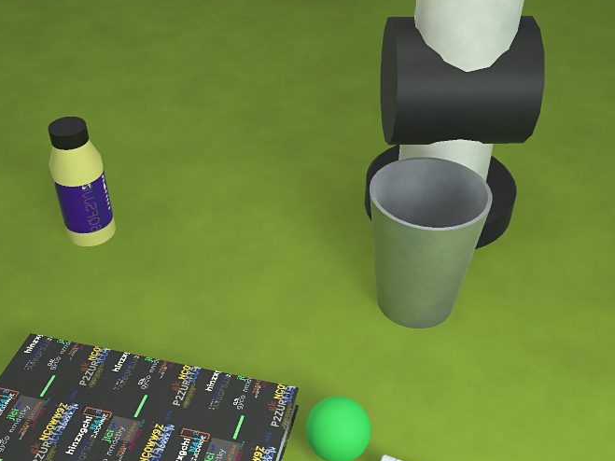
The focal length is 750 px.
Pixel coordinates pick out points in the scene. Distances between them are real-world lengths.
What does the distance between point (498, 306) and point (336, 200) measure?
189 millimetres

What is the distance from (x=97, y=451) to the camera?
476 mm

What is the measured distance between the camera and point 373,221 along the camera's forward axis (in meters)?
0.54

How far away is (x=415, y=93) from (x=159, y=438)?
310 mm

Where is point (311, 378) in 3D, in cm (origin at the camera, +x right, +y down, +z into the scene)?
(0.3, 10.9, 54.9)

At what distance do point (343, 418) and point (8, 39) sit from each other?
29.12 inches

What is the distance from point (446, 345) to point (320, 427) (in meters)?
0.15

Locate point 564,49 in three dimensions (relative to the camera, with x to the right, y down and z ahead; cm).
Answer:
(32.5, -22.8, 95.5)

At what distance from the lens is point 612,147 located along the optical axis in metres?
0.79

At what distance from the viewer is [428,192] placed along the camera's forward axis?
586mm

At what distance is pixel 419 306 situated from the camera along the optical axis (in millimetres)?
567

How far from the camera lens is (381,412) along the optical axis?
0.53m

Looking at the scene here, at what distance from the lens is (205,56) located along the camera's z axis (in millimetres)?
936

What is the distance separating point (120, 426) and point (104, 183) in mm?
230

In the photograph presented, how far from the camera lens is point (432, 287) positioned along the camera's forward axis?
0.55 metres

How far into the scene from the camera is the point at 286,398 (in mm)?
509

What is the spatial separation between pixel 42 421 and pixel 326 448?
0.19 meters

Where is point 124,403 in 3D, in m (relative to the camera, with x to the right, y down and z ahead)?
(-0.124, 0.117, 0.505)
